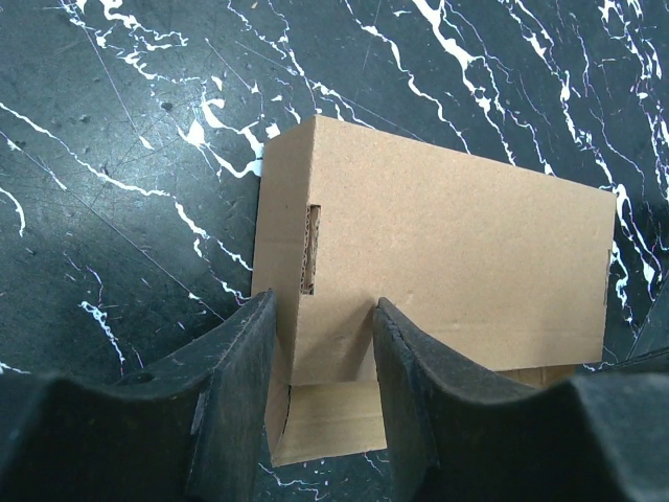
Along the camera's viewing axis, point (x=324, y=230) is 137 millimetres out.
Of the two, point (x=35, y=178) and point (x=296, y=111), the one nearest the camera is point (x=35, y=178).
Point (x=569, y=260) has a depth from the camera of 201 millimetres.
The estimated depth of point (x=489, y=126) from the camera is 245 millimetres.
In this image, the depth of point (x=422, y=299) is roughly 158 millimetres.
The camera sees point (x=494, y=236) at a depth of 175 millimetres.
